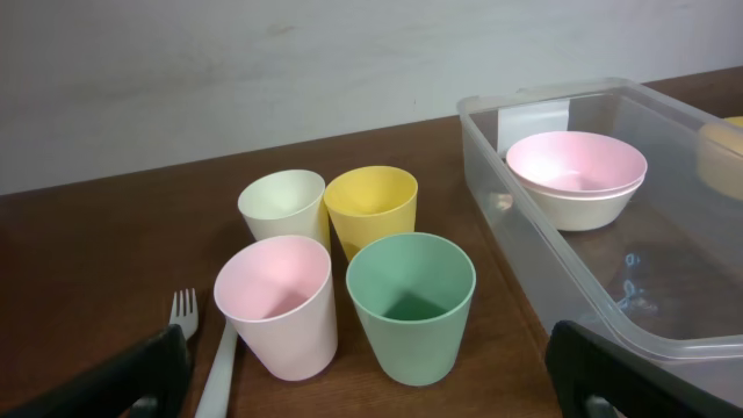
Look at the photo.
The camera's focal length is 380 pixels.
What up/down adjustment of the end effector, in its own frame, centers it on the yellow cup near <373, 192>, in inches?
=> 2.6 inches down.
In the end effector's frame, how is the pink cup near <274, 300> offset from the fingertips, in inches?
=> 2.9 inches to the left, 4.6 inches down, 6.2 inches forward.
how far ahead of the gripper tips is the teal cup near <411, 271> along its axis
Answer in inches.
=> 6.0 inches.
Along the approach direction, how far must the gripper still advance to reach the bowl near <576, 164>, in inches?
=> 12.1 inches.
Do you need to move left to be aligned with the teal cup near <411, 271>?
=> No.
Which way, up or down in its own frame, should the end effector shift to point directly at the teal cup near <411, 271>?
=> Down.
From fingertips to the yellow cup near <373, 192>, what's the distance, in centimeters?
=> 25.5 centimeters.
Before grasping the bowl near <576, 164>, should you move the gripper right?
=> Yes.
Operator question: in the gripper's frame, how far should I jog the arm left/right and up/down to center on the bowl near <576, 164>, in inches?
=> 8.5 inches to the right, 2.3 inches down.
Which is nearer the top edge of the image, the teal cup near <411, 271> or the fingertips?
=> The teal cup near <411, 271>.
